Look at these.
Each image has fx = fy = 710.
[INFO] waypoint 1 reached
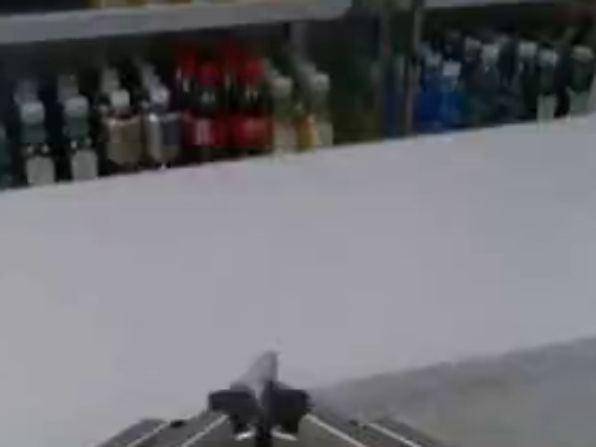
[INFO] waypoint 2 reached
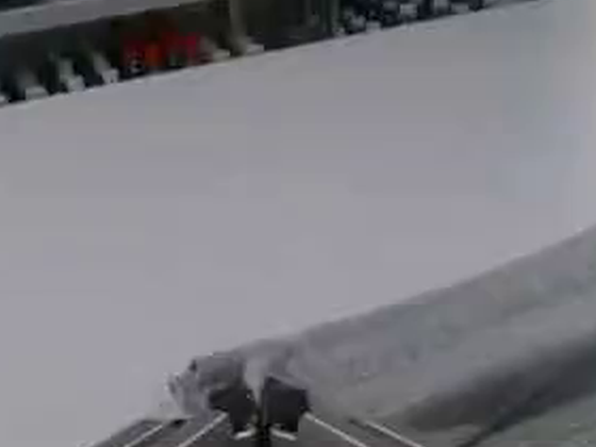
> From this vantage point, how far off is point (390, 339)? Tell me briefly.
Around 24.5 cm.
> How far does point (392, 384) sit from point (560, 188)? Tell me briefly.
Approximately 17.5 cm.
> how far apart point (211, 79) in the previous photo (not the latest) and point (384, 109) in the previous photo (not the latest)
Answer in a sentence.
It comes to 29.9 cm.
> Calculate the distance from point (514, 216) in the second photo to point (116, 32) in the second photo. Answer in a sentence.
It comes to 125.2 cm.
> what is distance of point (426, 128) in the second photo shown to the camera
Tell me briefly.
About 43.2 cm from the camera.
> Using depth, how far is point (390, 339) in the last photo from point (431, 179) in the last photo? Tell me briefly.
Approximately 14.6 cm.
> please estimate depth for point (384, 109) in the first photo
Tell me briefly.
122.7 cm, roughly.
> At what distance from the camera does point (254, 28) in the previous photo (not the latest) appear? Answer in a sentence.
It's about 137.7 cm away.
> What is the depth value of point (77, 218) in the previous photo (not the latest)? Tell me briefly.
About 36.9 cm from the camera.
